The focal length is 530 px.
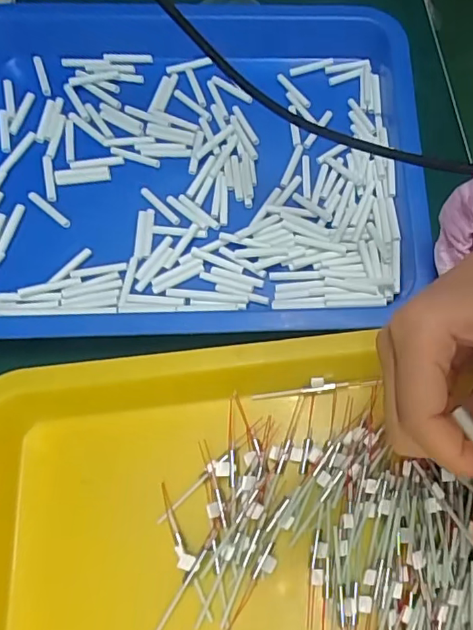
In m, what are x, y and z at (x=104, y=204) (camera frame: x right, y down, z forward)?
(-0.085, -0.076, 0.400)

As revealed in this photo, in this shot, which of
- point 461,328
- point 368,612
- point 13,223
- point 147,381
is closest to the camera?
point 461,328

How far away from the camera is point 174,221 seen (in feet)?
1.268

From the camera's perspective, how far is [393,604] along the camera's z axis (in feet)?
0.882

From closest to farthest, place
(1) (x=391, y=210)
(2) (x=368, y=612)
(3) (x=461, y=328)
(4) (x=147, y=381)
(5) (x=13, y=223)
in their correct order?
(3) (x=461, y=328), (2) (x=368, y=612), (4) (x=147, y=381), (1) (x=391, y=210), (5) (x=13, y=223)

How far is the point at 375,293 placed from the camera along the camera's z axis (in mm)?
333

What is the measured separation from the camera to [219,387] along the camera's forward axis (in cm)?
32.7

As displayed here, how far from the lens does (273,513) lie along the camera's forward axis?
0.300 m

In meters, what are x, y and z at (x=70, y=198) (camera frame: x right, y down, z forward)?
(-0.107, -0.081, 0.406)

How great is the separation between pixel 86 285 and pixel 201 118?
0.497ft

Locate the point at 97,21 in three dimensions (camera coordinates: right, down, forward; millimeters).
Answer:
(-96, -220, 437)

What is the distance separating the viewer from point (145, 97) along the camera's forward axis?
43.2cm

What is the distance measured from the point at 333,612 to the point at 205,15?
41.8cm

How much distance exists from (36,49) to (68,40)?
0.026m

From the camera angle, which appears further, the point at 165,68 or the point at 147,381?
the point at 165,68

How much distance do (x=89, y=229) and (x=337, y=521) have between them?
0.253m

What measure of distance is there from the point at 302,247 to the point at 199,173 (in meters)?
0.096

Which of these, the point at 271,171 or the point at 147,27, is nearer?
the point at 271,171

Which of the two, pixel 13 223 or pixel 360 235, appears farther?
pixel 13 223

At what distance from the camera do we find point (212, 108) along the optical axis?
16.42 inches

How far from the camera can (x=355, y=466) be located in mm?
298

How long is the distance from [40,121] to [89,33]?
0.256 ft

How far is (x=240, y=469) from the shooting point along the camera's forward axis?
0.312m
